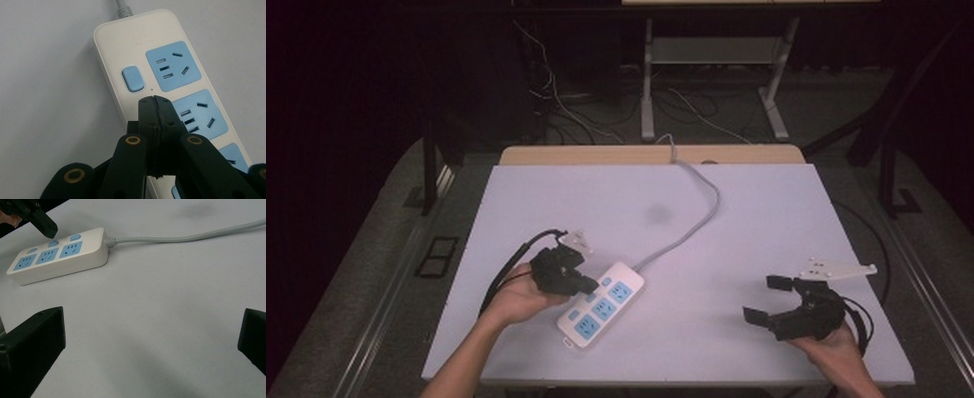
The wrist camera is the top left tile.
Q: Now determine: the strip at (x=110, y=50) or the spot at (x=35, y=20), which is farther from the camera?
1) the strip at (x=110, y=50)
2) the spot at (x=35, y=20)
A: 2)
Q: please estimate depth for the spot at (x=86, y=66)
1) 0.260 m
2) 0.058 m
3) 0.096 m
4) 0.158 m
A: 4)
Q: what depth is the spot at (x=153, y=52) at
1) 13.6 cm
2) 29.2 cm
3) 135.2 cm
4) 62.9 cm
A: 1)
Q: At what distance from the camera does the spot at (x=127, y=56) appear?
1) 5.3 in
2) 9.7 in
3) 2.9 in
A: 1)
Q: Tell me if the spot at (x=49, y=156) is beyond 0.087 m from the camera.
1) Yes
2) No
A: 1)
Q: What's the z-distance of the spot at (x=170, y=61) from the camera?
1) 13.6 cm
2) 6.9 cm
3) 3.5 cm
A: 1)
